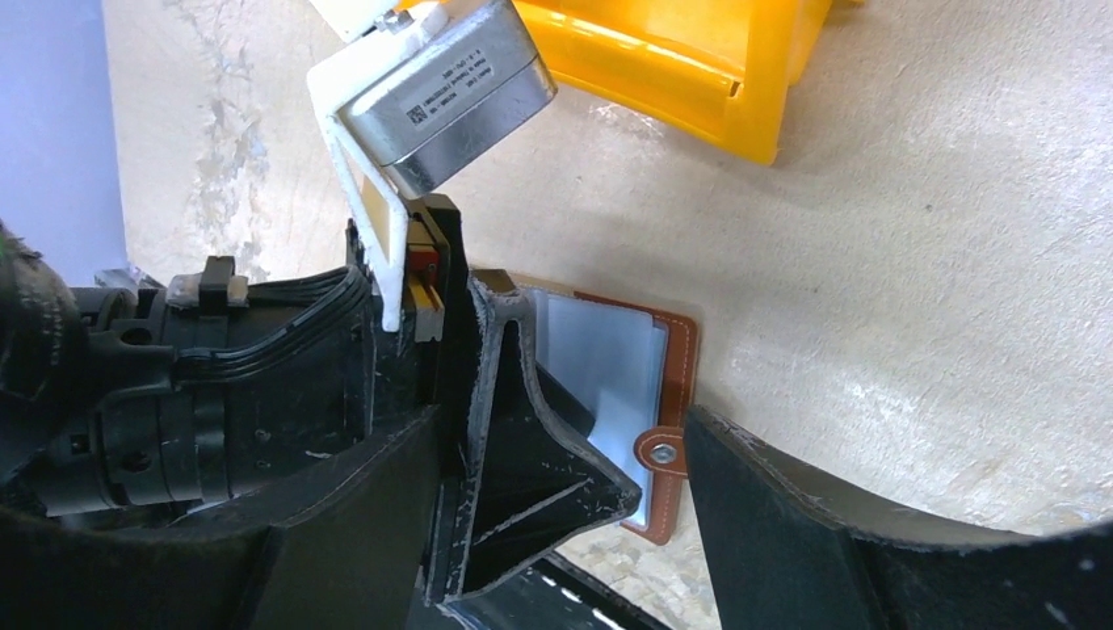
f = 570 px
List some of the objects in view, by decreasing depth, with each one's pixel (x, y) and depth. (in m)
1. brown leather notebook: [681, 349], 0.226 m
2. yellow plastic bin: [721, 72], 0.158 m

